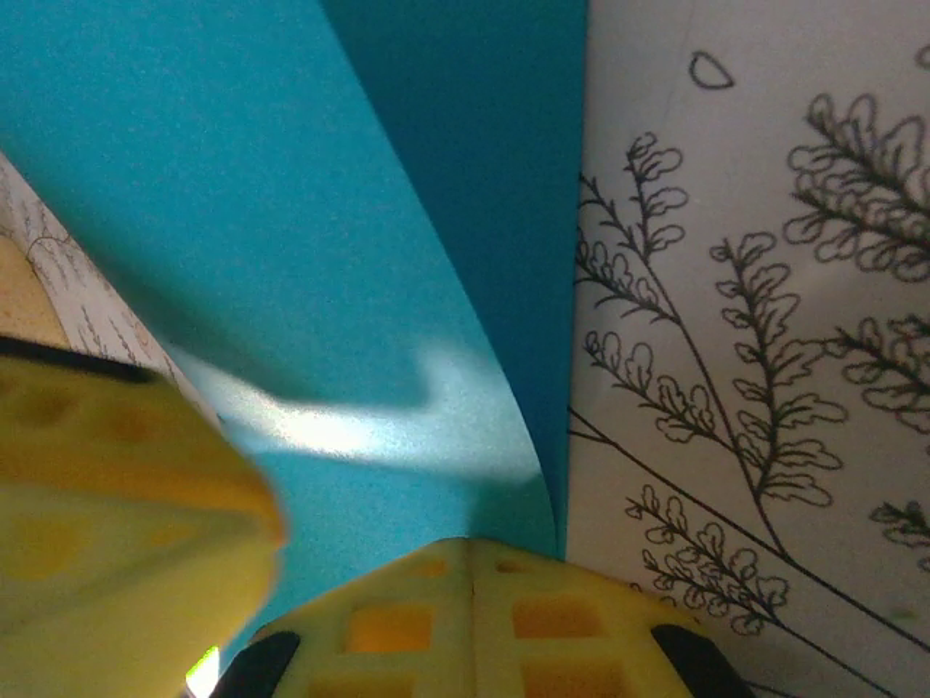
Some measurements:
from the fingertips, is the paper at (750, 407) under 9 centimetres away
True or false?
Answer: True.
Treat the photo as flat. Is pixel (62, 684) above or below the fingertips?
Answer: Below.
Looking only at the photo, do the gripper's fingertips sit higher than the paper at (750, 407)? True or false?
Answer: False.
